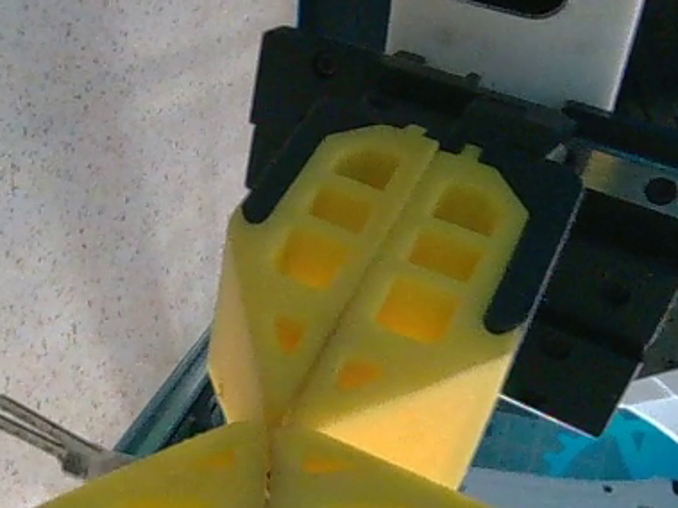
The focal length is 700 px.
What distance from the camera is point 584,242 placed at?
0.15 m

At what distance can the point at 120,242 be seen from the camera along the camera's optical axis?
380 mm

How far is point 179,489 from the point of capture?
71 mm

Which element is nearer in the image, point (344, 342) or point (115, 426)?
point (344, 342)

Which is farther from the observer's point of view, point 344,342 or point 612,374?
point 612,374

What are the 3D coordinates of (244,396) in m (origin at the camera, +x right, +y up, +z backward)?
(-0.014, -0.021, -0.104)

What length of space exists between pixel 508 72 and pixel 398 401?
0.09 m

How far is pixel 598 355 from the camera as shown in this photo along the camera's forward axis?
0.16 m

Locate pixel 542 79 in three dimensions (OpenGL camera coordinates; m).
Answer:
(0.044, 0.038, -0.155)

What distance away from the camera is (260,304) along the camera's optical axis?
0.11 metres

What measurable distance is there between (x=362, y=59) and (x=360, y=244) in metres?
0.05

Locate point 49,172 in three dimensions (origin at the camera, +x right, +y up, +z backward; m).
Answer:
(-0.130, 0.036, -0.298)

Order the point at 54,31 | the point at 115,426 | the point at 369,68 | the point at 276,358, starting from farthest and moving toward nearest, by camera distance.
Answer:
1. the point at 115,426
2. the point at 54,31
3. the point at 369,68
4. the point at 276,358

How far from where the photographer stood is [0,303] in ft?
0.92

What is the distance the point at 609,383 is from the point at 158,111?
30.9 cm

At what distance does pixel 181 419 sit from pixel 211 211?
0.15 meters

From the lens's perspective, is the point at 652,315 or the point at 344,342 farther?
the point at 652,315

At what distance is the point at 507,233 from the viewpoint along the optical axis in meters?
0.12

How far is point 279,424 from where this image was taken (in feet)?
0.31

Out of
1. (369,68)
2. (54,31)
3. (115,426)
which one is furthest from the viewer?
(115,426)

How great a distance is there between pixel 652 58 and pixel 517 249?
11.2 cm

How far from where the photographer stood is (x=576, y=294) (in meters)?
0.16
